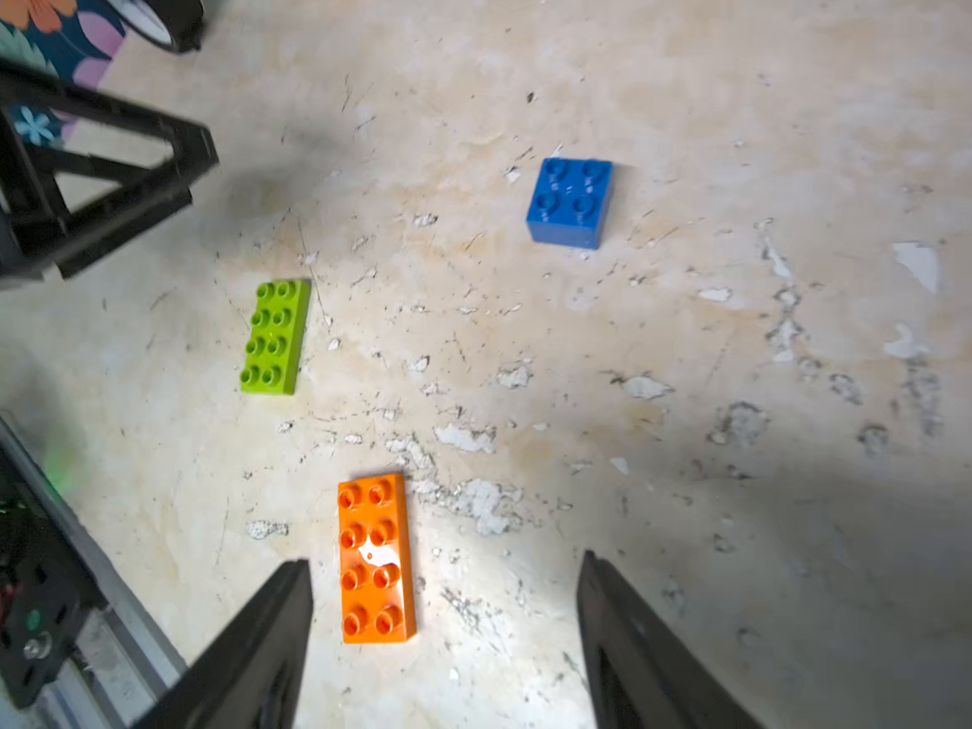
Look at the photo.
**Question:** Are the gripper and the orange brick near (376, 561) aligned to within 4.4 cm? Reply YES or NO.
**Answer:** NO.

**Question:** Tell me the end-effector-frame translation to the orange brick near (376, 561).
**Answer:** Left: 2.4 cm, then down: 7.8 cm, then forward: 6.6 cm.

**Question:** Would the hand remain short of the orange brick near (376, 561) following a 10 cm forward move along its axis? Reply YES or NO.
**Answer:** NO.

